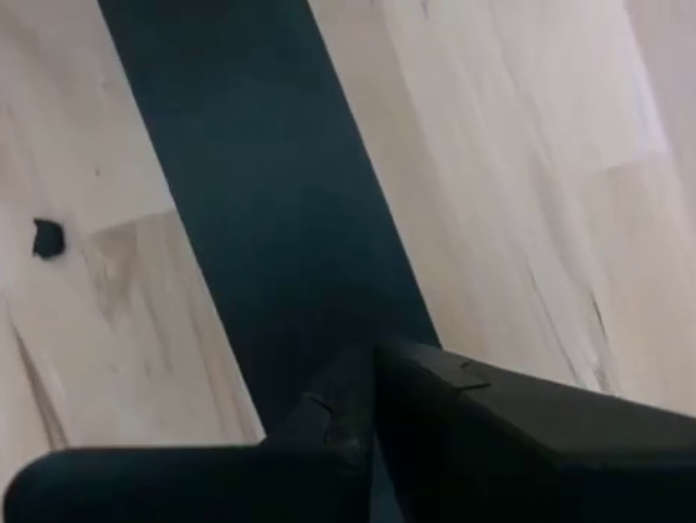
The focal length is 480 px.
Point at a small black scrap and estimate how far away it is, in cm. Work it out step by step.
Location: (48, 236)
Opposite edges: (49, 220), (49, 260)
Apparent size = 260 - 220 = 40 px
Real size ≈ 1.4 cm
Distance from the camera = focal length * real size / apparent size = 480 * 1.4 / 40 = 16.8 cm
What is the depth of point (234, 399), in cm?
16.9
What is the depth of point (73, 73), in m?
0.168
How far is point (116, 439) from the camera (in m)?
0.167
